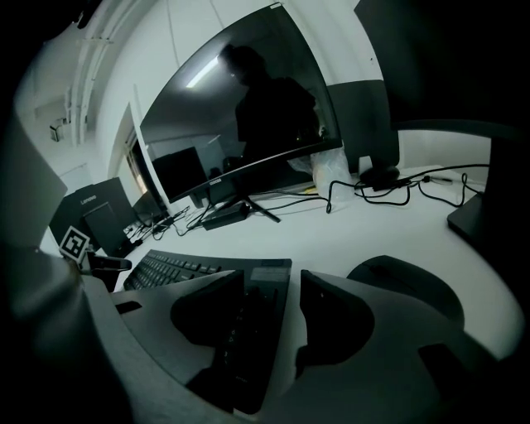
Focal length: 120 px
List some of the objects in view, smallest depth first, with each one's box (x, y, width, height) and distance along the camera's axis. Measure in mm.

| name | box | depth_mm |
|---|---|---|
| clear plastic bag | [289, 147, 65, 55] | 236 |
| black power adapter | [201, 203, 49, 27] | 302 |

